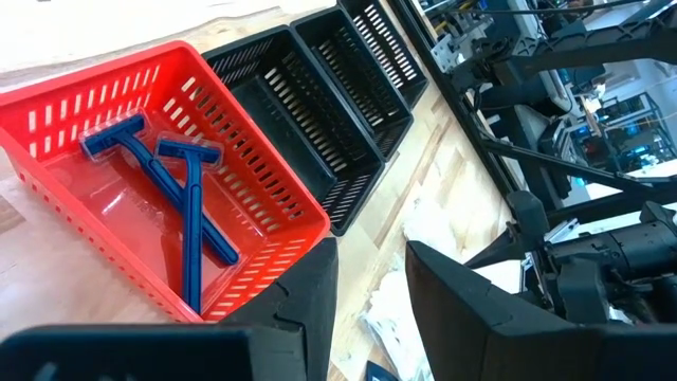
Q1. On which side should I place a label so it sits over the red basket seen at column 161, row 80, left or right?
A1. left

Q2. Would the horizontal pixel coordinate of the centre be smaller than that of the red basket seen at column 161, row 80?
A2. no

